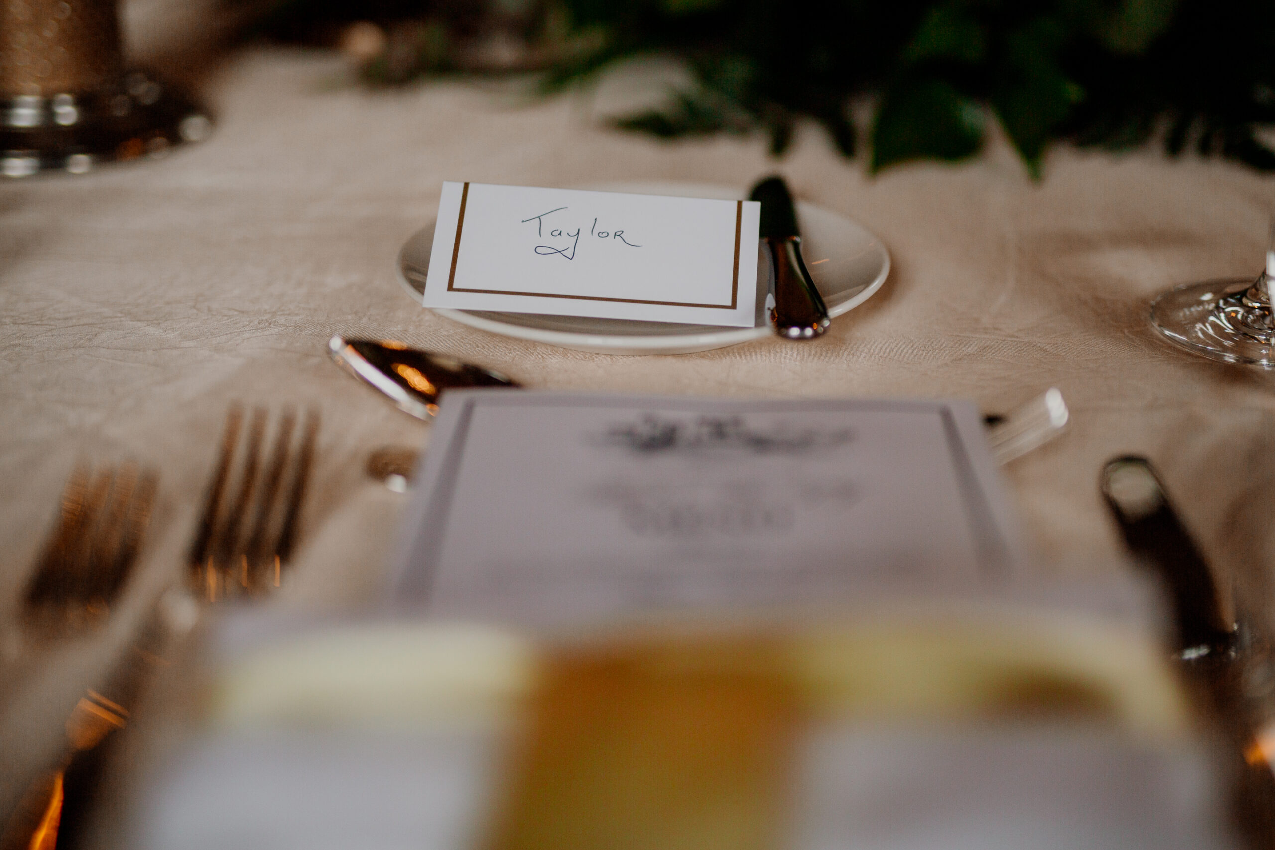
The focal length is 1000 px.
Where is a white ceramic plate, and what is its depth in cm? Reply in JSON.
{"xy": [823, 255], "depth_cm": 33.1}
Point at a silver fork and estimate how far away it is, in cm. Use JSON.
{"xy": [253, 504], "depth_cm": 24.0}
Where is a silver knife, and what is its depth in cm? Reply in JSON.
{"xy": [788, 265], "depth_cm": 31.3}
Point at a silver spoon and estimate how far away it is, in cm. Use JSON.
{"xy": [410, 372], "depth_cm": 27.7}
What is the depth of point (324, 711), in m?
0.174
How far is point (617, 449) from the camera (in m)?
0.241
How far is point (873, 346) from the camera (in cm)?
31.5
